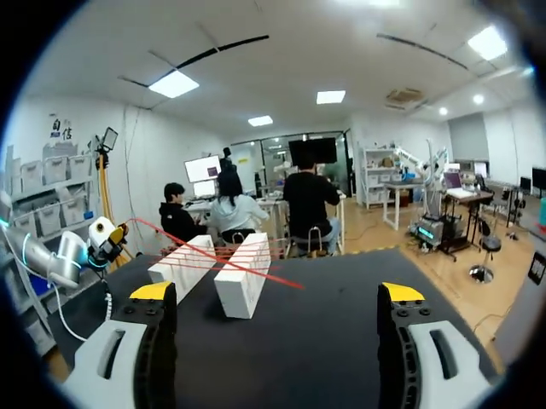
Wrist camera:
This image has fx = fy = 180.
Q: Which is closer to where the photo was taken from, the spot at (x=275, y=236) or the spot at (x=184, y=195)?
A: the spot at (x=275, y=236)
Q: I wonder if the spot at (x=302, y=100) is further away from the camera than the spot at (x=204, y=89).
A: yes
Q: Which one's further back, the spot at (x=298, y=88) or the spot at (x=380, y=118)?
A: the spot at (x=380, y=118)
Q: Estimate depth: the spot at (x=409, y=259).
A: ~0.47 m
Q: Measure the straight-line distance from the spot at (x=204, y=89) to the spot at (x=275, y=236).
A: ~2.60 m
